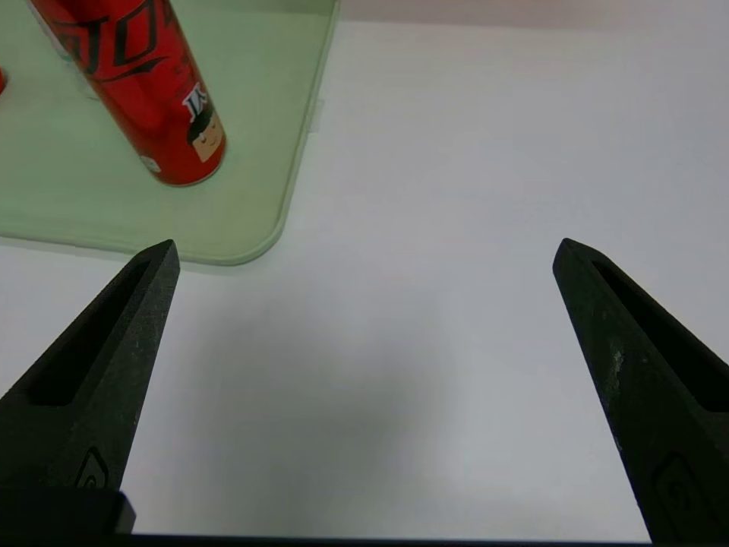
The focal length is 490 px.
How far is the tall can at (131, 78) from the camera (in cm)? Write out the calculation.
Physical size ~ 5.3 cm
Edge pixels: (101, 101), (185, 38)
Apparent size = sqrt((185 - 101)**2 + (101 - 38)**2) = 105 px
Depth = focal length * physical size / apparent size = 490 * 5.3 / 105 = 24.7 cm
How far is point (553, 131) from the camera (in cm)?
31.5
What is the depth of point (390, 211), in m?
0.301
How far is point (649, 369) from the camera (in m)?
0.081
